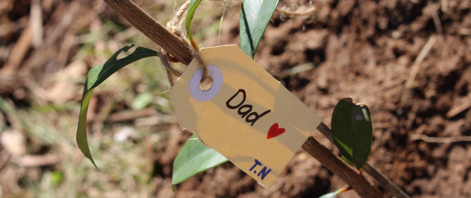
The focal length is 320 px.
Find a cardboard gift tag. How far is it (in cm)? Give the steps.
Position in the image: (243, 112)
Endpoints: (186, 69), (294, 153)
Size in pixels = sqrt((294 - 186)^2 + (153 - 69)^2) = 137 px
Actual size: about 6.8 cm
Depth = focal length * actual size / size in pixels = 320 * 6.8 / 137 = 15.9 cm
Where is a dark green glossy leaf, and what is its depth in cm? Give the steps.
Position in the image: (98, 79)
Endpoints: (77, 144), (129, 45)
Size in pixels = sqrt((129 - 77)^2 + (144 - 45)^2) = 112 px
Actual size: about 5.1 cm
Depth = focal length * actual size / size in pixels = 320 * 5.1 / 112 = 14.6 cm
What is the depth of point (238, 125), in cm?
16.2
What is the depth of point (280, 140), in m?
0.171
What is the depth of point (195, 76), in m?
0.147
